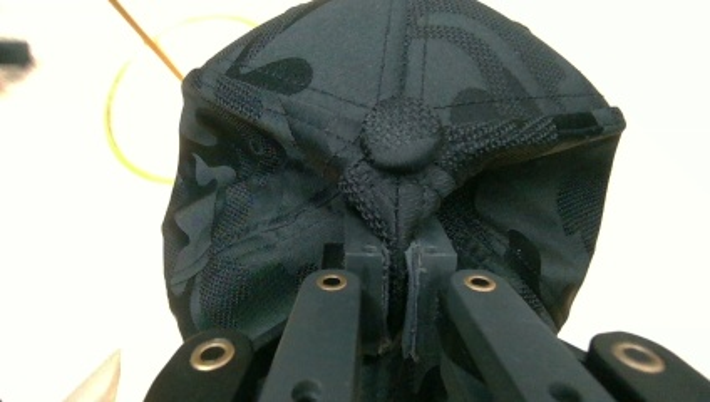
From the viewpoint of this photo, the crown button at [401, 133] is eighty-eight millimetres away.
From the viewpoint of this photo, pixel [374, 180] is eighty-eight millimetres away.
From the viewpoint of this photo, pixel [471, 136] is eighty-nine millimetres away.
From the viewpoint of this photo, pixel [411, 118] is eighty-nine millimetres away.
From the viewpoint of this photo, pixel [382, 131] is eighty-nine millimetres away.
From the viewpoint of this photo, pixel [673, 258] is two hundred eighteen millimetres away.
